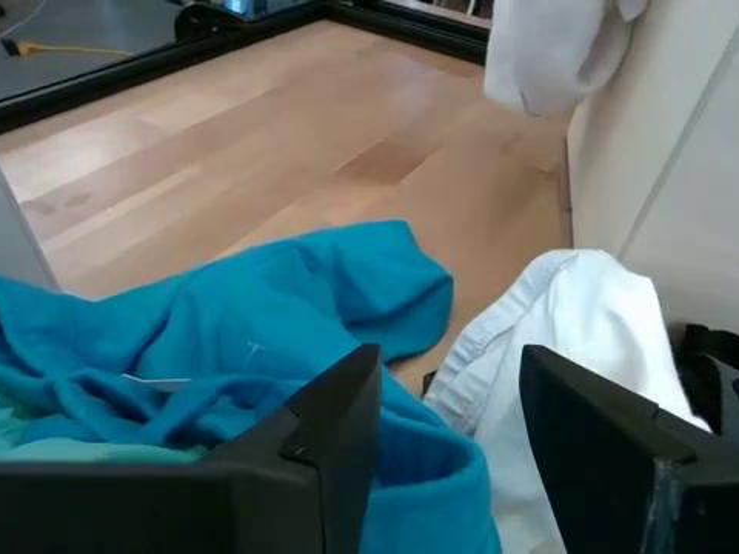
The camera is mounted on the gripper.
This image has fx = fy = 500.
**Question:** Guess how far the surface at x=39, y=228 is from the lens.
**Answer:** ~334 mm

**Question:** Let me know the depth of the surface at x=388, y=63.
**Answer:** ~595 mm

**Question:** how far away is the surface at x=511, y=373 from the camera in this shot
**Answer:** ~176 mm

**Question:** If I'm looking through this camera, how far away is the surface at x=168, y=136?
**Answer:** ~432 mm

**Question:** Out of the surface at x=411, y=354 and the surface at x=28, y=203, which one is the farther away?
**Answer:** the surface at x=28, y=203

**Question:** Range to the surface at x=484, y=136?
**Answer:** ~474 mm

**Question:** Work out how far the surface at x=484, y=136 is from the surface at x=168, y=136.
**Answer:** ~285 mm

